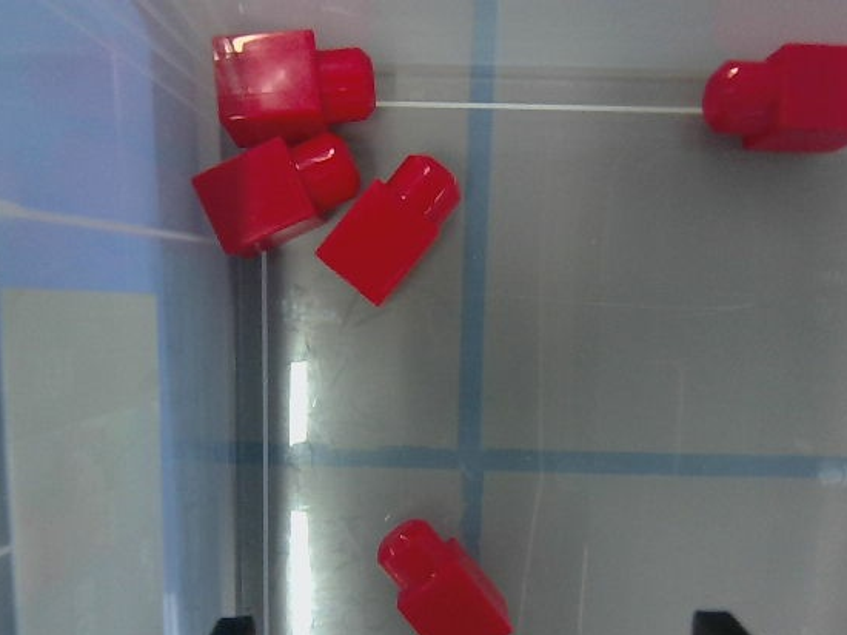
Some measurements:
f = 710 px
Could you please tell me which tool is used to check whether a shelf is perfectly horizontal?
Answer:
A spirit level.
What's the spacing between the jaw tips and the lone red block located at [450, 594]? Measure in centimetres.
Answer:
12.8 cm
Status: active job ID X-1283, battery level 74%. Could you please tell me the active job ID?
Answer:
The active job ID is X-1283.
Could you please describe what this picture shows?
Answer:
Several red toy blocks, each with a rounded stud, lie scattered in what looks like a clear plastic bin over a grey surface marked with blue lines.
